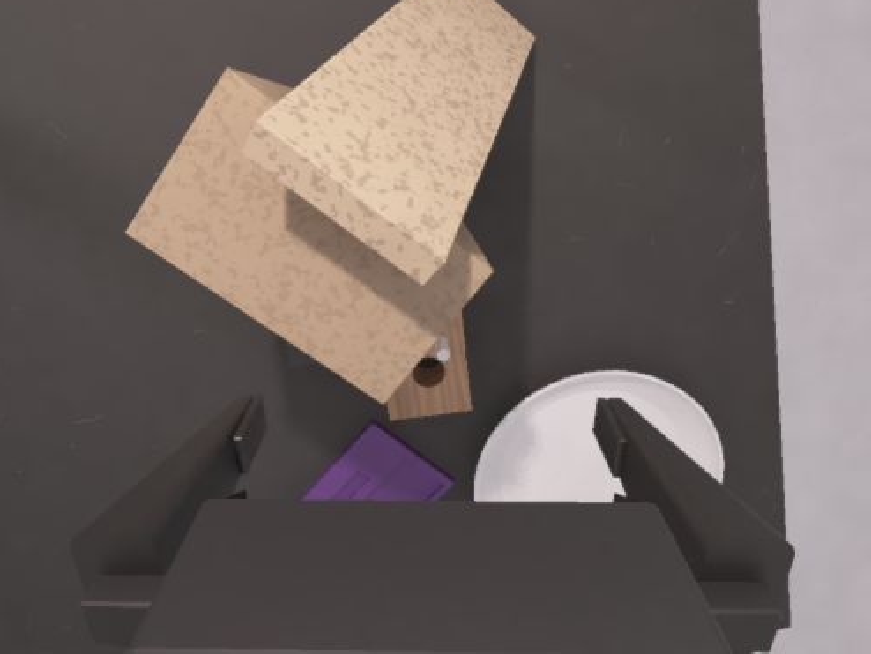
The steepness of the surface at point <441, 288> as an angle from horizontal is 0°.
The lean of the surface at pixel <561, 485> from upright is 90°.
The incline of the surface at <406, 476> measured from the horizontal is 1°.
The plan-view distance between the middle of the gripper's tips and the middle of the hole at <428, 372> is 100 millimeters.
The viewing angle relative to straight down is 20°.
